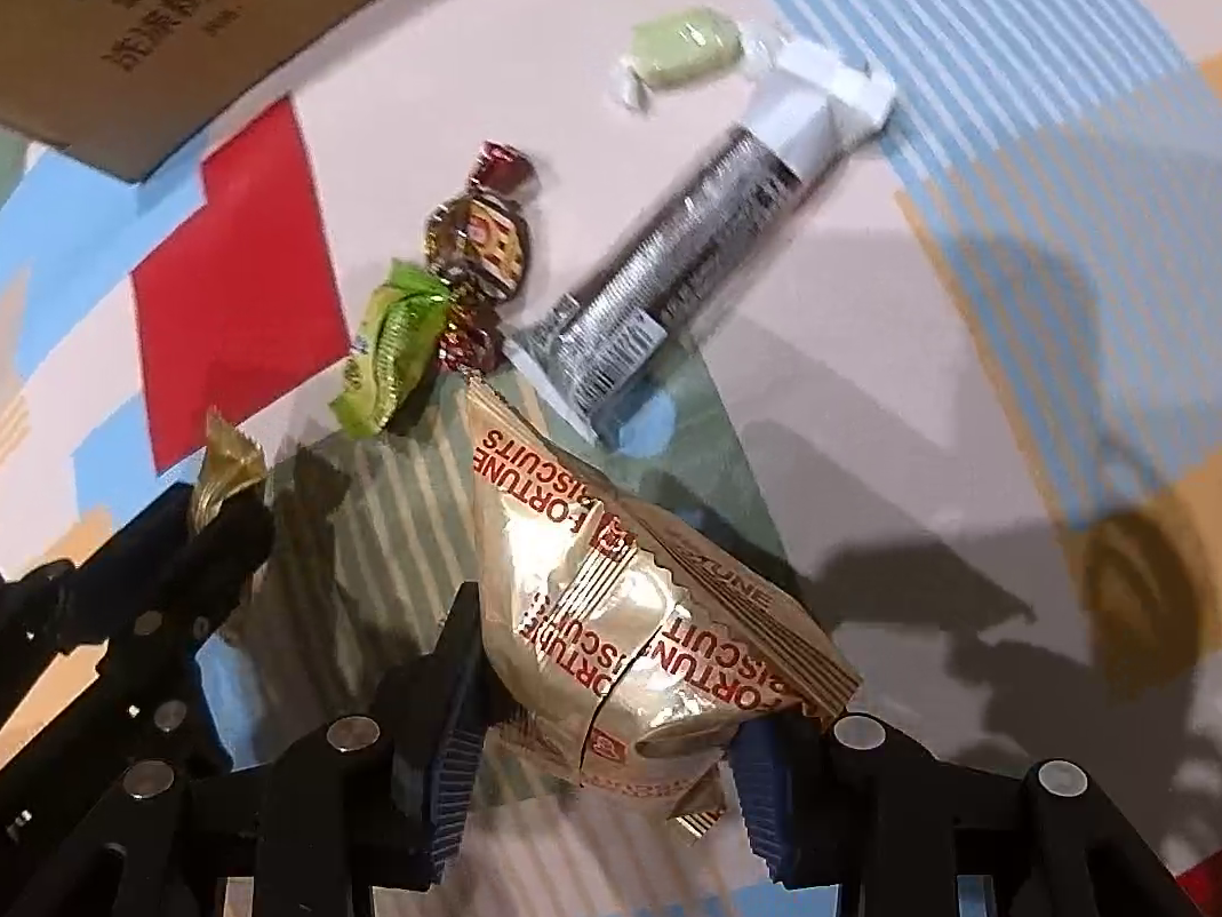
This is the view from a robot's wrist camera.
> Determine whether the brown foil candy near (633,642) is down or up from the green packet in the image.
down
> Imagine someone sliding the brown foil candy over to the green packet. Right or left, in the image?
left
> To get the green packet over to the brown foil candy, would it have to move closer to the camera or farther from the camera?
closer
